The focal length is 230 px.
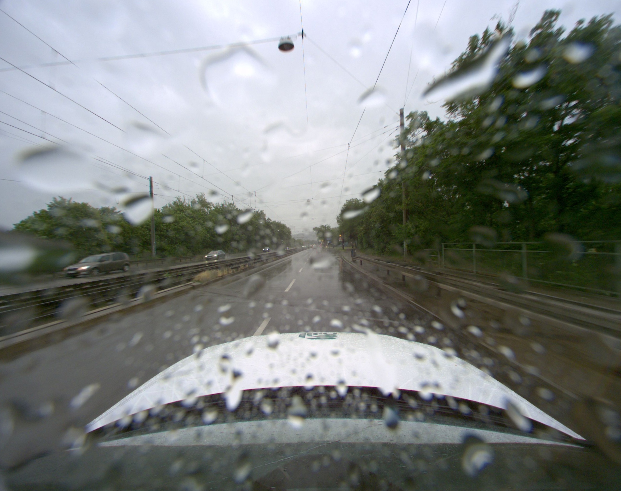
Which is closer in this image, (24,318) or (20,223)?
(24,318)

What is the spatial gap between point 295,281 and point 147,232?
109 feet

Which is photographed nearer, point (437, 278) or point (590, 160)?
point (437, 278)

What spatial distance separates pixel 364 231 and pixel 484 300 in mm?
32395

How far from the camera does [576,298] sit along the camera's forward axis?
230 inches

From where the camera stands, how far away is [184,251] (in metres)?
40.3

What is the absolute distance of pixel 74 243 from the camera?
2535cm

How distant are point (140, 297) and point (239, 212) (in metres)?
76.8

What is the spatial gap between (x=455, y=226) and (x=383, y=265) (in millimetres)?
5094

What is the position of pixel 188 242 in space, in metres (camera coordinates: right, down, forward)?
(-23.27, -0.31, 42.75)

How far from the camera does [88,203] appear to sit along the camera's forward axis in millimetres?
27057

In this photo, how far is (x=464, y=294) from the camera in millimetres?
4697

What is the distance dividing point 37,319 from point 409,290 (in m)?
8.89

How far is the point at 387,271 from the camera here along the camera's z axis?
37.0ft

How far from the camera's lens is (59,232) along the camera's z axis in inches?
964

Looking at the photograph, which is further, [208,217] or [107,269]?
[208,217]

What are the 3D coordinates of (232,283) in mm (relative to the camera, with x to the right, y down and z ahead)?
(-3456, 1637, 9766)

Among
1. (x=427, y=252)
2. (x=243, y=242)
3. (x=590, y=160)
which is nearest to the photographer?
(x=590, y=160)

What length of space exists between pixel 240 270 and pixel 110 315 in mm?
8968

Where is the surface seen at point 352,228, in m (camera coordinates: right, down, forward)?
(9.90, -3.96, 60.76)

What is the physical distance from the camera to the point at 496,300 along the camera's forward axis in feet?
12.6

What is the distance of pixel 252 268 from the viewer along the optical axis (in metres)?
16.2

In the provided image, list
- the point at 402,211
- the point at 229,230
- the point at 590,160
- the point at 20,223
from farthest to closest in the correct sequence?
the point at 229,230 > the point at 20,223 > the point at 402,211 > the point at 590,160
